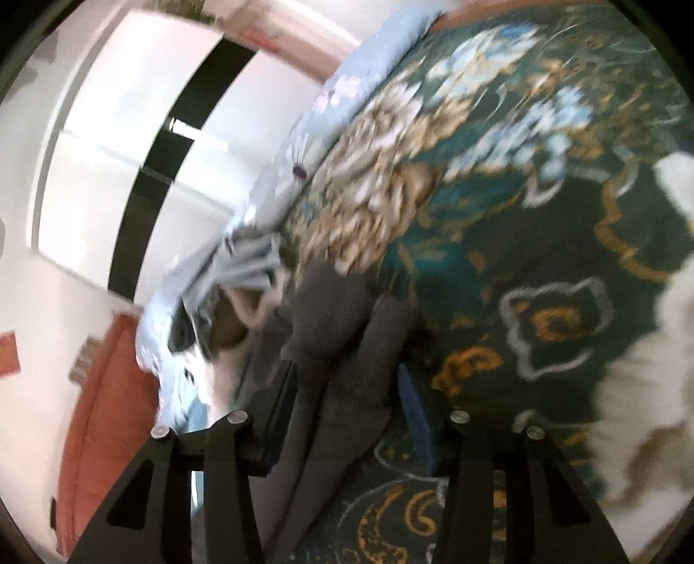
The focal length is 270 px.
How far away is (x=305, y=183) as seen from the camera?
0.525 m

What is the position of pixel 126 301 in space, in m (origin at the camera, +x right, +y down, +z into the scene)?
(-1.871, 0.028, 1.705)

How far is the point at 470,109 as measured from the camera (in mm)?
188

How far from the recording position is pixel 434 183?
200mm

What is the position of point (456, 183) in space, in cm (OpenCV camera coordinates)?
(8.4, -8.7, 17.7)

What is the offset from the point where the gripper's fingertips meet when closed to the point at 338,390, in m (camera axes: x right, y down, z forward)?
(-0.005, 0.016, 0.015)

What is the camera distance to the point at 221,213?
1.638 m

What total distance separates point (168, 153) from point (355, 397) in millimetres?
1920

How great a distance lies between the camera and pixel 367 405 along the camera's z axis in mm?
142

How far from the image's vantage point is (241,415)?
0.075 m

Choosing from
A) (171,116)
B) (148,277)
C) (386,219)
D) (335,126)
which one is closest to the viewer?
(386,219)

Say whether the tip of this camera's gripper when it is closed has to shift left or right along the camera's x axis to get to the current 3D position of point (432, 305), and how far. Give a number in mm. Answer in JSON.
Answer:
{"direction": "right", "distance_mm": 51}

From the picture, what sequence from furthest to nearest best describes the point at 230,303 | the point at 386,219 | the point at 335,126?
the point at 335,126 → the point at 230,303 → the point at 386,219

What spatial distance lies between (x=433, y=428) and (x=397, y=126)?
14.25 inches

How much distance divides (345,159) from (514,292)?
1.239 feet

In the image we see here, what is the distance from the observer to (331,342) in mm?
151

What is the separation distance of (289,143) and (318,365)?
2.131 feet

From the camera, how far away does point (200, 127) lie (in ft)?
4.140

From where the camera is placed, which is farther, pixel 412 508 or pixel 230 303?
pixel 230 303

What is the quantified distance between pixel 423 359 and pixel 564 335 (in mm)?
81

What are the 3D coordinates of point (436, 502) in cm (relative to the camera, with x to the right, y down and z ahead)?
(4.6, 10.3, 9.9)

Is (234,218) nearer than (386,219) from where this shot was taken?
No

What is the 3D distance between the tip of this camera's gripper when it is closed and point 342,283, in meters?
0.057

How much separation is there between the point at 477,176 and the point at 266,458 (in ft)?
0.664

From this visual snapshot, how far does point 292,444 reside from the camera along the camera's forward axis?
13.5cm

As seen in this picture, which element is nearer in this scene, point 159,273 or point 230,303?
point 230,303

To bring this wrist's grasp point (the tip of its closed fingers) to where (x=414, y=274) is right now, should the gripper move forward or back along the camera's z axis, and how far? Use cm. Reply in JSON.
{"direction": "forward", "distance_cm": 5.1}
